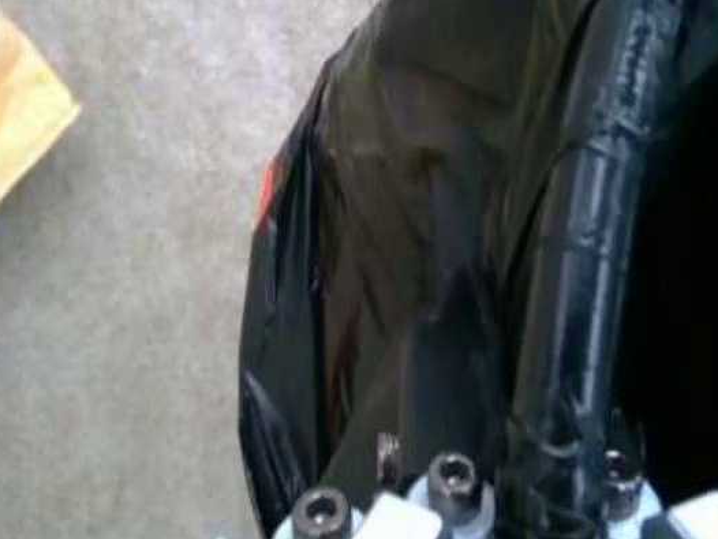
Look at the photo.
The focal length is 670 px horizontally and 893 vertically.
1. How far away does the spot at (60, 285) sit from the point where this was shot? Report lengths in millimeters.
~533 millimeters
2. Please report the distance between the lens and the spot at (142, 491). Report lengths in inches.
~20.2 inches
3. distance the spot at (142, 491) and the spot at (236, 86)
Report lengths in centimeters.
~32.2 centimeters
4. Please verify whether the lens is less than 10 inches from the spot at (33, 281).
no
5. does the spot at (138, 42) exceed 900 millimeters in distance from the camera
no
